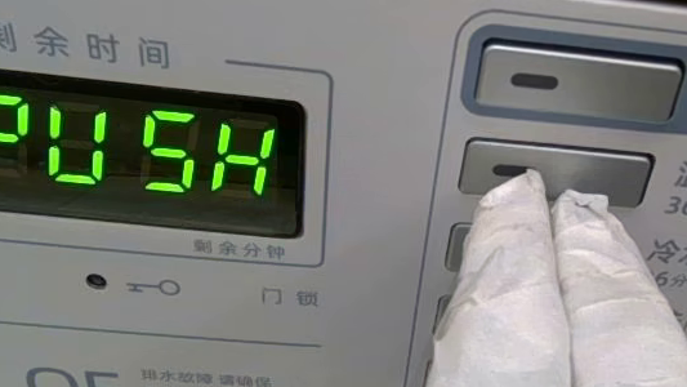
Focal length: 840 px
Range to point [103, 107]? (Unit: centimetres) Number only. 12
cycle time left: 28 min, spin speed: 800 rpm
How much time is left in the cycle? 28 minutes
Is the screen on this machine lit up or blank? The screen is lit up.
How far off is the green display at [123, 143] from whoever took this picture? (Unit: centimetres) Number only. 12
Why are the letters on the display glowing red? They're glowing green, not red.
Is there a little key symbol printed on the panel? Yes, a small key symbol is printed below the display.
